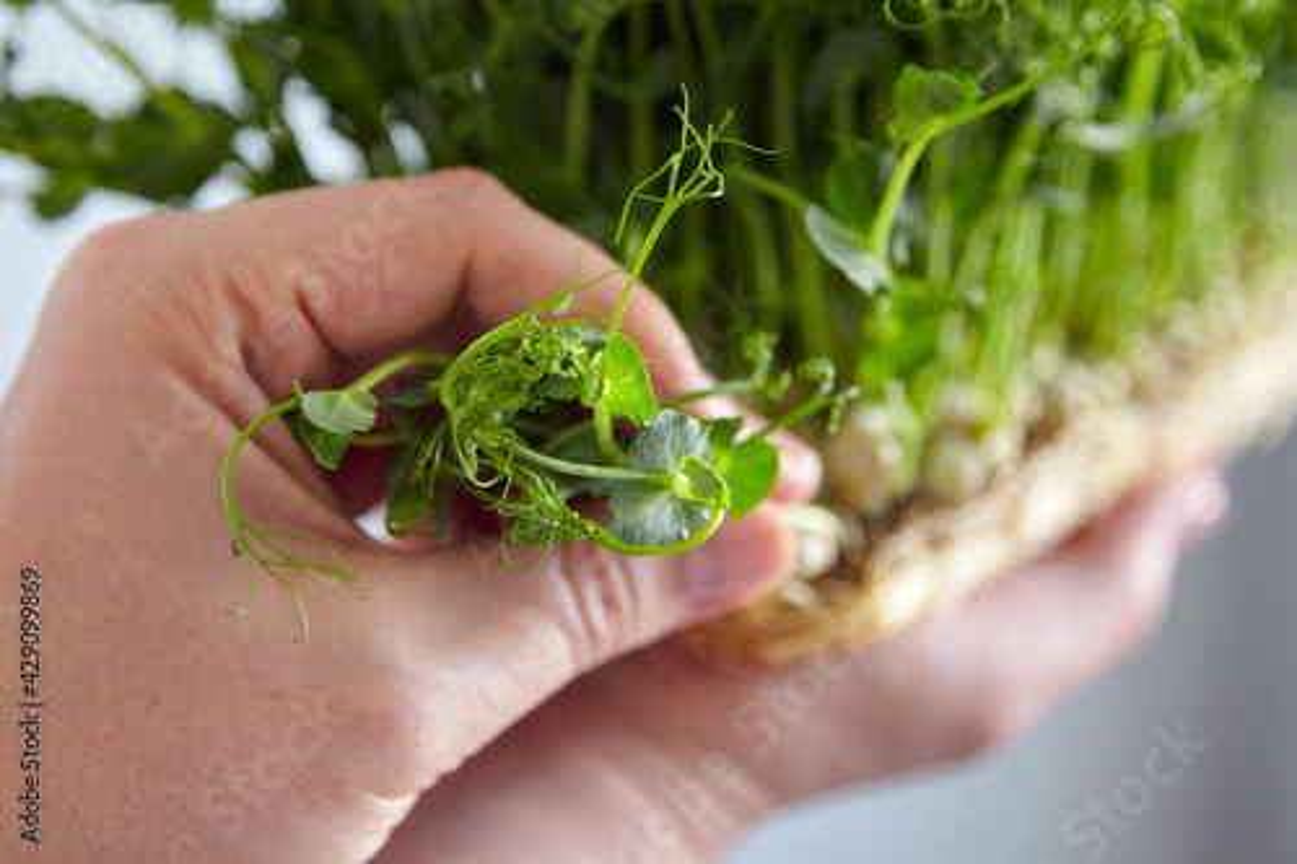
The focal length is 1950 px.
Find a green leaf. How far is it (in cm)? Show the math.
Pixel: (660, 496)
Opposite edges: (642, 543), (680, 416)
Size in pixels = sqrt((680 - 642)^2 + (543 - 416)^2) = 133 px
Actual size ≈ 2.0 cm
Distance from the camera = focal length * actual size / size in pixels = 1950 * 2.0 / 133 = 29.3 cm
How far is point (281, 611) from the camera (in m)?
0.340
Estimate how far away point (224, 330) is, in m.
0.349
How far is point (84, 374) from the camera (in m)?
0.349
